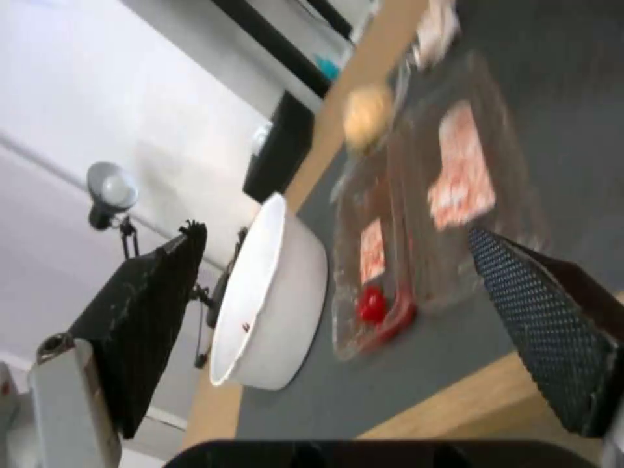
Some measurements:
Measured in 3D, the distance from point (199,181) to the tray at (429,215) is 84.8 centimeters.
The distance from point (505,22) to point (479,90) is 5.9 centimeters.
In this image, the depth of the tray at (429,215) is roughly 31.5 centimeters.
From the lens, point (86,137) is about 94.8 centimeters away.
From where the picture was taken, point (221,57) is about 86.9 centimeters away.
